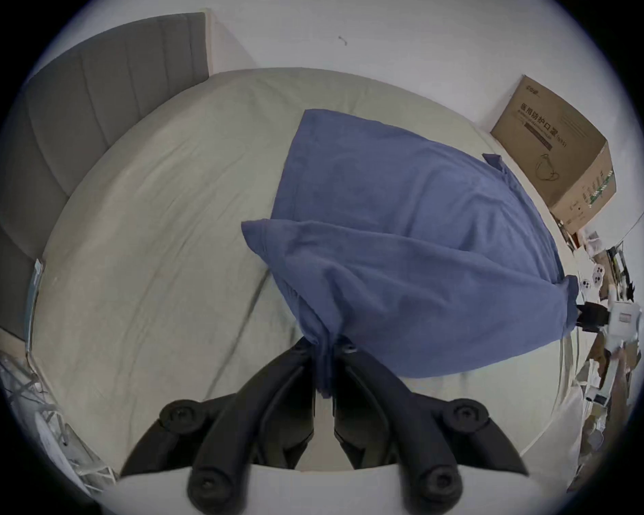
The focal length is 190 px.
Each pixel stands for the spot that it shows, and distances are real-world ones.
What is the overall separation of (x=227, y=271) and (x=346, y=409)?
120mm

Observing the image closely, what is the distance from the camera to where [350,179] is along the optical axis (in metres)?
0.20

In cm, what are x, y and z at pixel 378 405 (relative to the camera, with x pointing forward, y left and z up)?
(5.1, -1.9, -5.0)

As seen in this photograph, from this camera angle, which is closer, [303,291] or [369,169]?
[303,291]

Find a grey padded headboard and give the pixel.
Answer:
[102,84]

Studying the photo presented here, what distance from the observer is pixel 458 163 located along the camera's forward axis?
0.28 meters

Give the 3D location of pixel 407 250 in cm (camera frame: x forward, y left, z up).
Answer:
(15.3, -7.1, 0.6)

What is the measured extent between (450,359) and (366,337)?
0.252 feet

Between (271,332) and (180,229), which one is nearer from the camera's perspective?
(271,332)

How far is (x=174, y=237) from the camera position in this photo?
141mm

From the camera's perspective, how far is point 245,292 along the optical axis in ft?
0.43

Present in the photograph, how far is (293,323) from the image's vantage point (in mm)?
125

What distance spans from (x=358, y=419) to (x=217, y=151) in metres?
0.29

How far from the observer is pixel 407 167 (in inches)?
9.04

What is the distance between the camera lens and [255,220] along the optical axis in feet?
0.50

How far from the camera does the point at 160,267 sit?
0.417ft

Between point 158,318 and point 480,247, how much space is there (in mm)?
321

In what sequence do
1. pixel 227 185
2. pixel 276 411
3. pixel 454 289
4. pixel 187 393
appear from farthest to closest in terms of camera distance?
pixel 227 185, pixel 454 289, pixel 187 393, pixel 276 411
